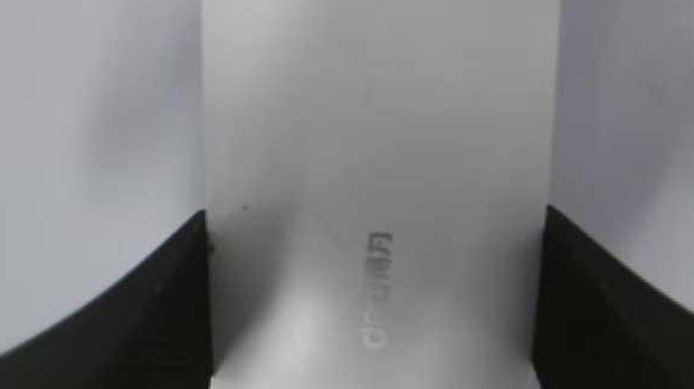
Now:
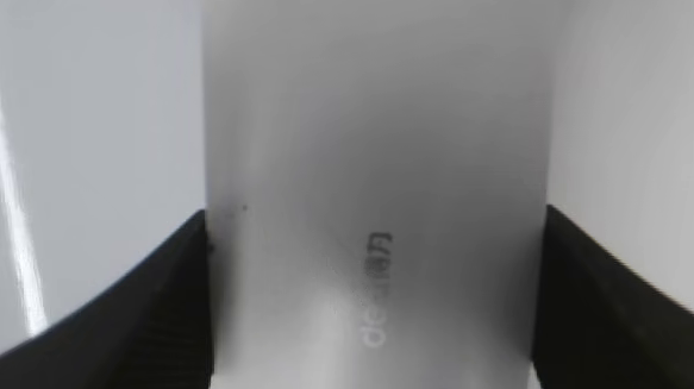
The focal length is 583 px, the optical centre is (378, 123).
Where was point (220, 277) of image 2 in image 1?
on the gripper
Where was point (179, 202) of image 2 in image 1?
out of view
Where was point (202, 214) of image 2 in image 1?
on the gripper
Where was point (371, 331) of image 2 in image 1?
moved
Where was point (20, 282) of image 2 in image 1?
out of view
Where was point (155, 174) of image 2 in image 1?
out of view
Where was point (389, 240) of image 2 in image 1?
moved
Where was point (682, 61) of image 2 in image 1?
out of view
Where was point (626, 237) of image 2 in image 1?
out of view
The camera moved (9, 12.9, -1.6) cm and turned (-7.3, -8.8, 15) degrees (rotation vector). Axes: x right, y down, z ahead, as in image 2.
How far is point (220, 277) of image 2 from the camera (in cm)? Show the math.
Match in image 1: it moves with the camera, so can't triangulate
Depth by eye ≈ 10.5 cm
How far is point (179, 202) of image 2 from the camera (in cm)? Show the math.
Match in image 1: out of view, so can't triangulate
Depth by eye ≈ 21.3 cm
